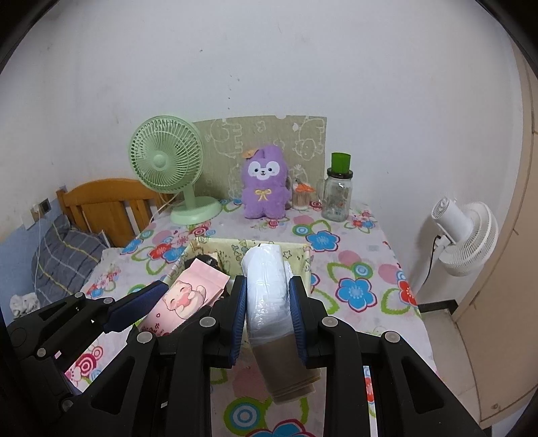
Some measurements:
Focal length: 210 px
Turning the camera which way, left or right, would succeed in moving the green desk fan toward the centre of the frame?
left
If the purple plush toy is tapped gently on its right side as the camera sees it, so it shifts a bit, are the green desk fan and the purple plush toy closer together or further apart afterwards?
closer together
